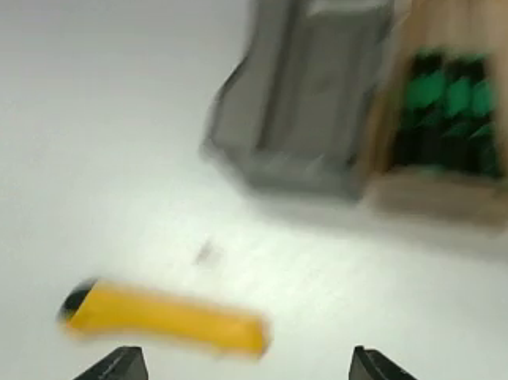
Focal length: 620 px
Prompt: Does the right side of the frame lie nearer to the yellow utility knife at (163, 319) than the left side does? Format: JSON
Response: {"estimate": "no"}

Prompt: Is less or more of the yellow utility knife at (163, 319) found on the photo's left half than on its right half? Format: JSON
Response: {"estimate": "more"}

